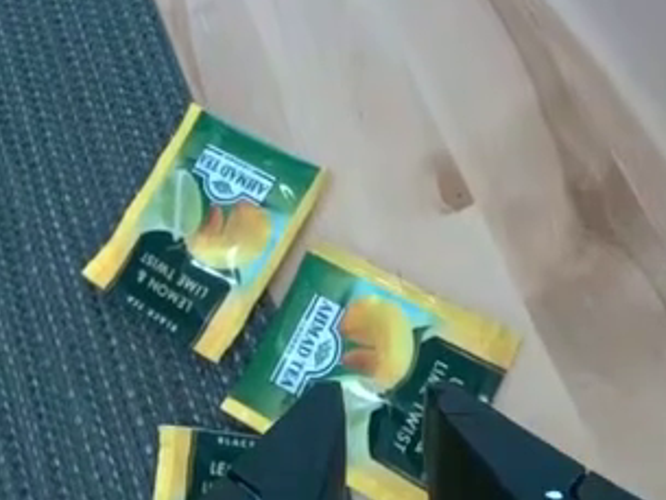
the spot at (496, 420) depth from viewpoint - 90 millimetres.
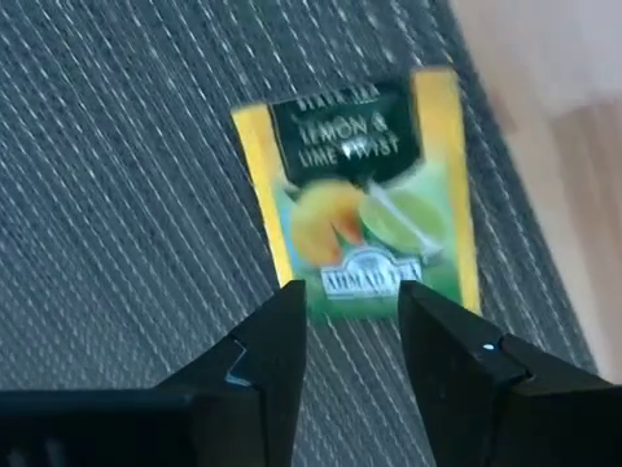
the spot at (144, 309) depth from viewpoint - 173 millimetres.
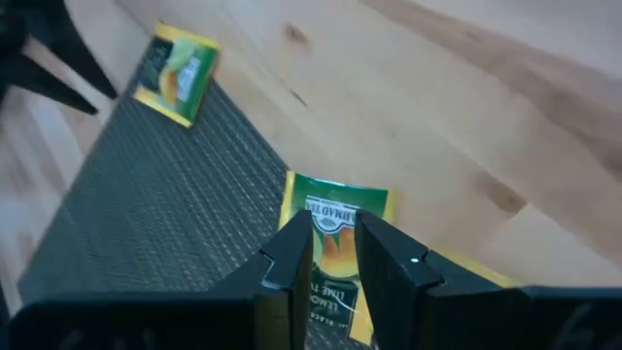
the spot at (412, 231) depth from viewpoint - 147 millimetres.
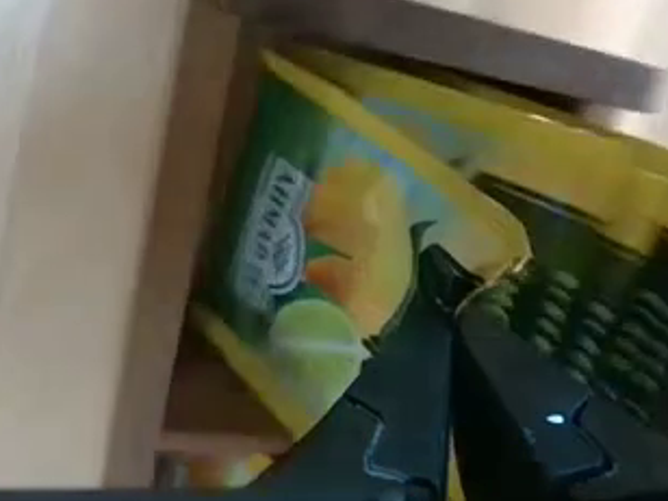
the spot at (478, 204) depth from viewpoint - 108 millimetres.
